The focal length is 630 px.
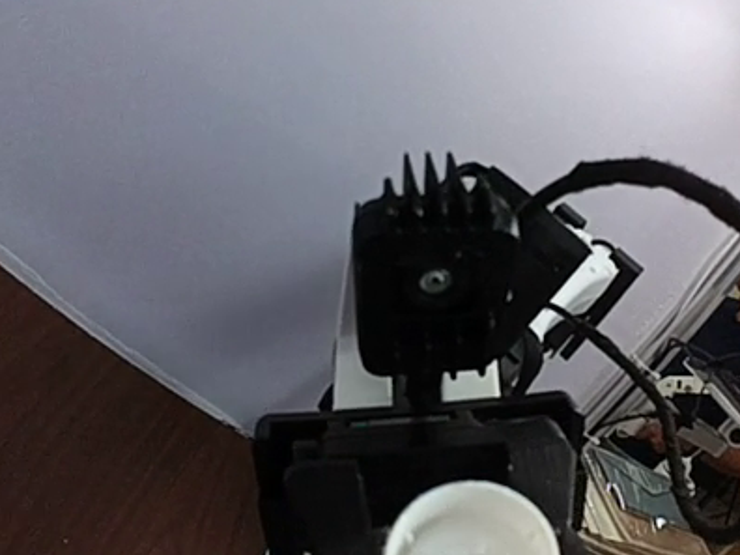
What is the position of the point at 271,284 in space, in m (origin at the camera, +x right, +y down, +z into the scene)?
(-0.113, 0.009, 0.719)

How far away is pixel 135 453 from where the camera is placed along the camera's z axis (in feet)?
1.942

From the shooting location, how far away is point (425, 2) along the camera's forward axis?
0.603 meters

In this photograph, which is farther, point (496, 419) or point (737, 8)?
point (737, 8)

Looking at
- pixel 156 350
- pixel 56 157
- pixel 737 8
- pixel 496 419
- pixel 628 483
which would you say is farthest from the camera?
pixel 628 483

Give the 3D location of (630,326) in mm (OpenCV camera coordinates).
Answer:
(311, 61, 708)

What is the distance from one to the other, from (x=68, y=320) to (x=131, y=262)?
0.339 feet

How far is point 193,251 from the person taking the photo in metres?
0.710

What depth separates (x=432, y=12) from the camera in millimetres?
606

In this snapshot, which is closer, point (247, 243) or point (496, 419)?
point (496, 419)

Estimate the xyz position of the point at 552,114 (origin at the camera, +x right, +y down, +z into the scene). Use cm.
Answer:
(19.2, -17.3, 63.3)

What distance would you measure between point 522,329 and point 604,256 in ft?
0.856

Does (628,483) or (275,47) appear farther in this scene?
(628,483)

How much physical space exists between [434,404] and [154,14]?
1.963 feet

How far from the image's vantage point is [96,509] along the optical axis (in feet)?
1.656

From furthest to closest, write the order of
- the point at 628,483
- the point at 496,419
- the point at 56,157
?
1. the point at 628,483
2. the point at 56,157
3. the point at 496,419

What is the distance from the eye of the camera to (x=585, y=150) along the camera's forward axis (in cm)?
64.4

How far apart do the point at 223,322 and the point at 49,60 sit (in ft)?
1.222

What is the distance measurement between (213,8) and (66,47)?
7.38 inches

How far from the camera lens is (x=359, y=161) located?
664 mm

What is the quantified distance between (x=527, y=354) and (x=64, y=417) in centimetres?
46.4

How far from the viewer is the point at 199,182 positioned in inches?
26.91

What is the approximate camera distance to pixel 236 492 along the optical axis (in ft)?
2.087
